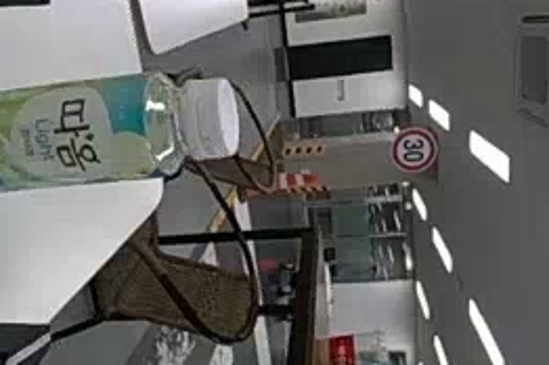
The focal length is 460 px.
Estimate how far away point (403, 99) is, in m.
9.633
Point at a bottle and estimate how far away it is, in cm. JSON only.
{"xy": [30, 137], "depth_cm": 21.7}
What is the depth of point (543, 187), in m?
3.830
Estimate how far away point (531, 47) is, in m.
3.715
